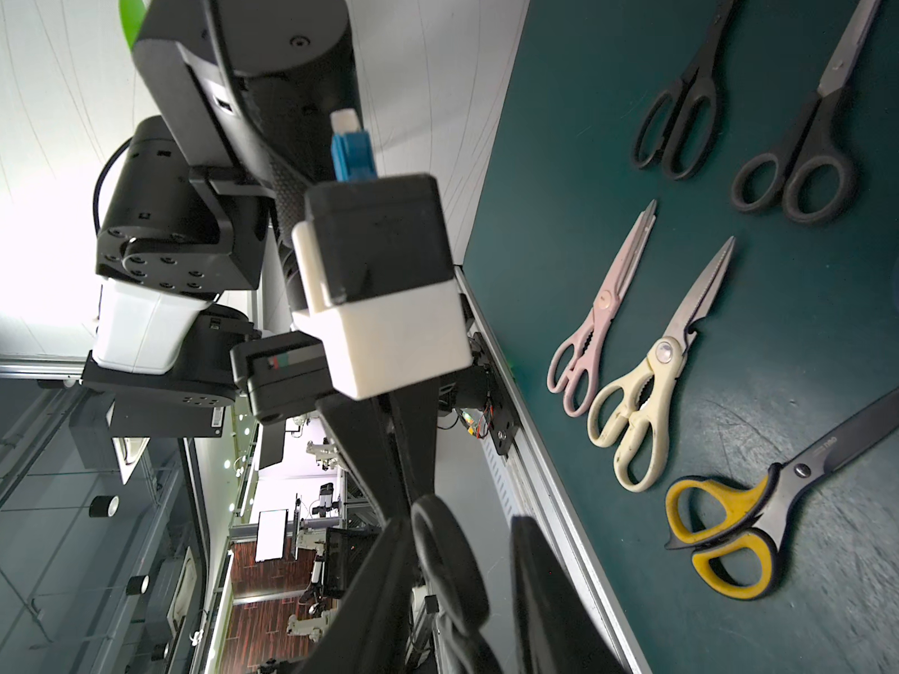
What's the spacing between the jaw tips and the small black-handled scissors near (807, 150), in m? 0.270
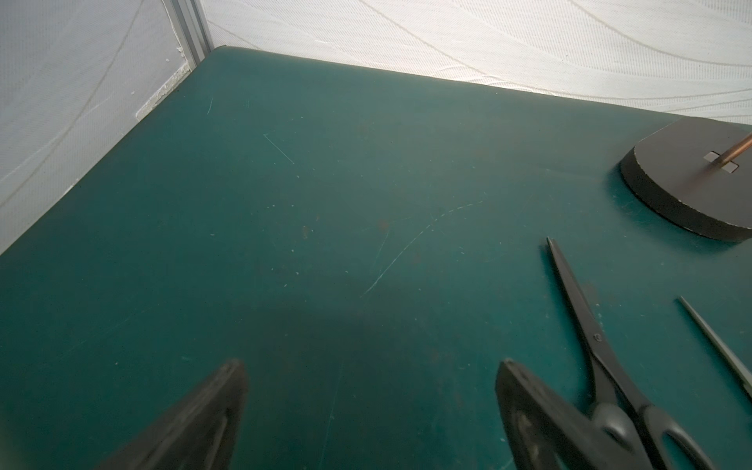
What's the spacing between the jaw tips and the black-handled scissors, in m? 0.163
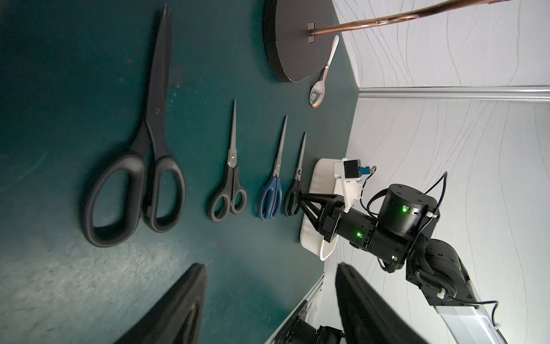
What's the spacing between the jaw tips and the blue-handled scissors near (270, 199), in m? 0.226
